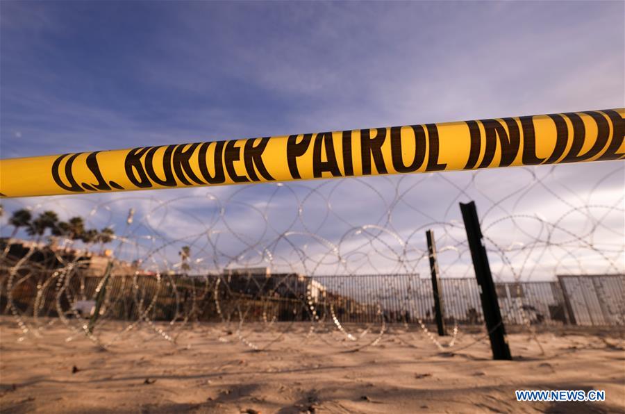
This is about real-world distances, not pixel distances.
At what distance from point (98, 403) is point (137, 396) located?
0.90 feet

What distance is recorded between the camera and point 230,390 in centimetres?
251

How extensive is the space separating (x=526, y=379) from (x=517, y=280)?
6.03 ft

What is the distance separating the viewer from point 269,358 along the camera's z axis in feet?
12.9

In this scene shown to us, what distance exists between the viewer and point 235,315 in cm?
1303

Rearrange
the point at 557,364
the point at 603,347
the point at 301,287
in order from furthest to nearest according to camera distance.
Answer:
the point at 301,287
the point at 603,347
the point at 557,364

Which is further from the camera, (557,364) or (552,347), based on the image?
(552,347)

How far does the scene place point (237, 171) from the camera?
1.22 meters

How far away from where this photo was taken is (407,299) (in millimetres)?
4609

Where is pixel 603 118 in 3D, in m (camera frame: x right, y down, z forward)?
(1.09, -0.33, 1.01)

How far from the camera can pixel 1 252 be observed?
7121mm

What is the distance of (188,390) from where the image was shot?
8.32 feet

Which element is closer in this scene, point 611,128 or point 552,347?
point 611,128

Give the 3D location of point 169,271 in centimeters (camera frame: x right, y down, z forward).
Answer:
(-276, 125, 522)

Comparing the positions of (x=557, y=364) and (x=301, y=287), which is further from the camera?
(x=301, y=287)

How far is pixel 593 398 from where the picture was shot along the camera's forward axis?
86.5 inches

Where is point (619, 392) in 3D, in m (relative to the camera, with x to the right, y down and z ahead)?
(2.62, 1.58, 2.30)

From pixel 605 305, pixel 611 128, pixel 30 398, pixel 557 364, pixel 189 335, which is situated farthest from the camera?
pixel 605 305

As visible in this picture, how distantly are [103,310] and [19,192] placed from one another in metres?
8.25

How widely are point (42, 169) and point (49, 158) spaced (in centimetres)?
7

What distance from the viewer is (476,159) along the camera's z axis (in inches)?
42.6

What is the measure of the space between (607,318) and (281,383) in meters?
14.9

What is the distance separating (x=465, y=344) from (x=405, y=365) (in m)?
2.83
